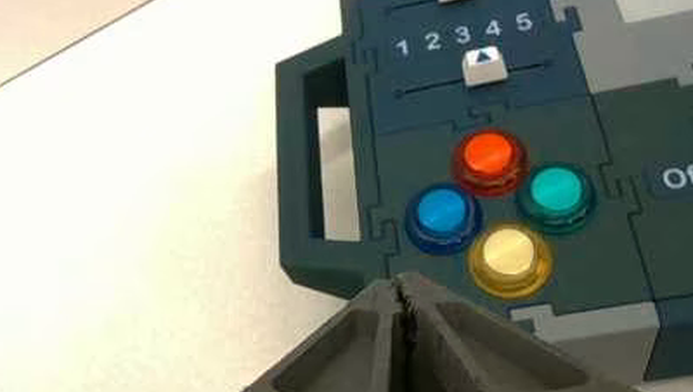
(1) Not the pixel distance, the real one: how far is the box at (690, 193) from the spot at (2, 259) in inches? A rough figure will do. Use a full sentence.
Solution: The distance separating the box at (690, 193) and the spot at (2, 259) is roughly 16 inches.
(2) What's the distance to the box at (690, 193) from the camera position in inches? A rough figure will do. Use a full sentence.
Solution: The photo places the box at (690, 193) at a depth of 12 inches.
(3) what depth is the counter at (12, 332) at
Measure in inches. A rough figure will do. Use a full sentence.
Solution: The camera's distance to the counter at (12, 332) comes out to 18 inches.
(4) depth from camera for the spot at (116, 139)
Measure in inches. A rough figure will do. Use a full sentence.
Solution: The spot at (116, 139) appears at a camera distance of 20 inches.
(5) What's the camera depth reading for the spot at (2, 259) in inches? A rough figure will do. Use a full sentence.
Solution: The depth at the spot at (2, 259) is 19 inches.
(6) How far is the spot at (608, 23) away from the spot at (115, 274) in inches? A rough figure will do. Use a full sentence.
Solution: Between the spot at (608, 23) and the spot at (115, 274), the distance is 12 inches.
(7) How far does the camera sit from the spot at (170, 219) in inches? A rough figure will do. Use a full sentence.
Solution: The camera is separated from the spot at (170, 219) by 18 inches.
(8) So how far away from us is the spot at (115, 274) in this picture in inches? A rough figure will do. Use a full sentence.
Solution: Along the camera's viewing axis, the spot at (115, 274) is 18 inches out.
